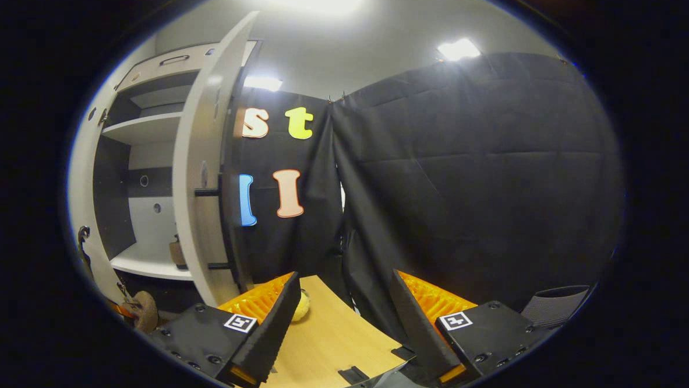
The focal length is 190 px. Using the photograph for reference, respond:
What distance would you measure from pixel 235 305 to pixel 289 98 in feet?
4.63

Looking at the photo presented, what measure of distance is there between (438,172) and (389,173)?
24.5cm

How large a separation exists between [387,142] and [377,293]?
88.1 centimetres

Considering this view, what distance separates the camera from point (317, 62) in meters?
1.39

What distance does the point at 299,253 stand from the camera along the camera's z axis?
107.0cm

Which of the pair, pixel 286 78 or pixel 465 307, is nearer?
pixel 465 307

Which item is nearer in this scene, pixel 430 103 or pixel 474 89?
pixel 474 89

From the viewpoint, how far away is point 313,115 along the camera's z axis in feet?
4.12

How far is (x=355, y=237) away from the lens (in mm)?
1071

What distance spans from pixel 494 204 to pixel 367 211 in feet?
2.01

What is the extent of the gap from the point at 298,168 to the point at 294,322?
3.133ft

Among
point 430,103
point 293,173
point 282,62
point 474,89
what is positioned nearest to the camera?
point 474,89

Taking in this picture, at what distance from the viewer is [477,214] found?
1.697 feet

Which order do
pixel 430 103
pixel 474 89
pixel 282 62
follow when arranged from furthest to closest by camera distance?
pixel 282 62 > pixel 430 103 > pixel 474 89

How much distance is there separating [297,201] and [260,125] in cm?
59.3

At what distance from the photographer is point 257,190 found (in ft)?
3.16

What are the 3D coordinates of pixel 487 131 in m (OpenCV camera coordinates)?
(0.499, -0.251, 0.480)

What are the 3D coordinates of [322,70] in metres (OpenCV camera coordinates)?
(-0.205, -1.332, 1.407)

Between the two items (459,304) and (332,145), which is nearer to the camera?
(459,304)

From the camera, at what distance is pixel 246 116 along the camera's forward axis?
0.94 meters

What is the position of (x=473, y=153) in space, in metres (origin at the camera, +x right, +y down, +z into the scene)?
(0.450, -0.164, 0.529)

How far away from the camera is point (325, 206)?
1.14m

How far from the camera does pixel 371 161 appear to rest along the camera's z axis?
93.4cm
